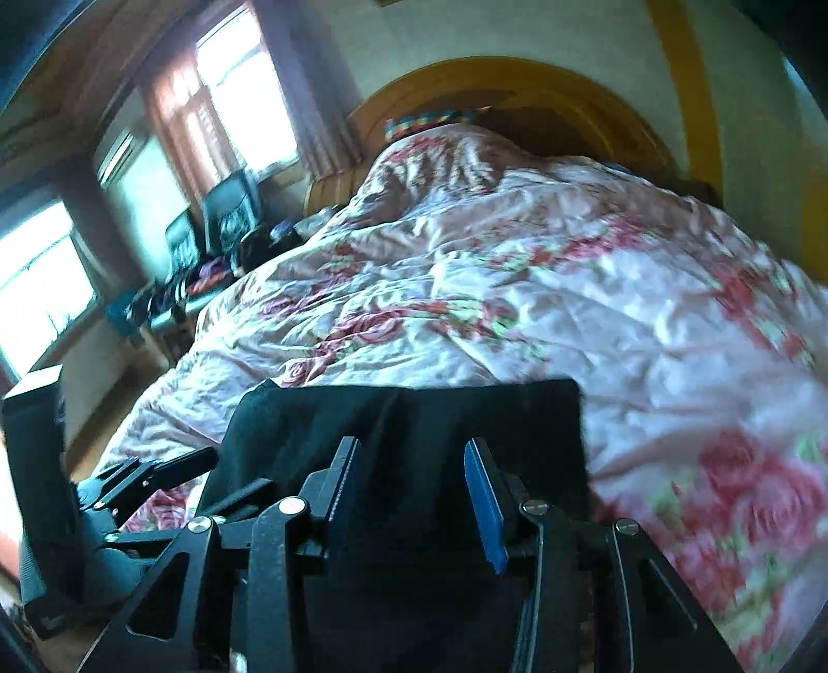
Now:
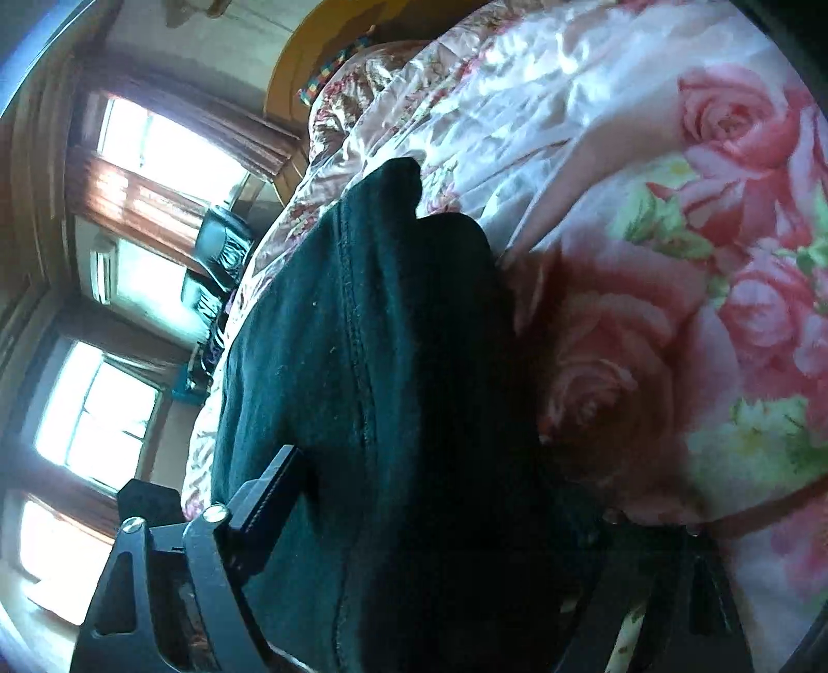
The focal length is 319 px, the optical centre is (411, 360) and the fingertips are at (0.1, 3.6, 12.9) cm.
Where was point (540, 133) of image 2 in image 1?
[624, 388]
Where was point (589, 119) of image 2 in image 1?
[660, 406]
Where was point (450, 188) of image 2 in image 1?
[539, 375]
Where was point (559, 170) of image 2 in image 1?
[632, 447]
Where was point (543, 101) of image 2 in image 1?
[634, 357]
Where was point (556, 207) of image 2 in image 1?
[619, 467]
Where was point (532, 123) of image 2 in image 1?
[621, 373]
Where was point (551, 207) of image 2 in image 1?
[617, 466]
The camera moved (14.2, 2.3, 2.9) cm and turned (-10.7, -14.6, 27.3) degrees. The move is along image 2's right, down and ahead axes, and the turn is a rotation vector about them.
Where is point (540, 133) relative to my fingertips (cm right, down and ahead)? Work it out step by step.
In image 1: (624, 388)
Lens distortion: too large to triangulate
Depth ~ 14.5 cm
Right of the camera ~ 7.9 cm
Down from the camera ~ -13.8 cm
From the fingertips = (right, down, depth) - fingertips = (7.9, -13.8, 14.5) - (0.1, 3.6, 12.9) = (7.8, -17.4, 1.6) cm
Would the fingertips close on that exact spot? no
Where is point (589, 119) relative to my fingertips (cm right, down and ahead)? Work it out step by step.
In image 1: (660, 406)
Lens distortion: too large to triangulate
Depth ~ 11.5 cm
Right of the camera ~ 9.7 cm
Down from the camera ~ -13.1 cm
From the fingertips = (right, down, depth) - fingertips = (9.7, -13.1, 11.5) - (0.1, 3.6, 12.9) = (9.6, -16.7, -1.4) cm
Would the fingertips close on that exact spot? no
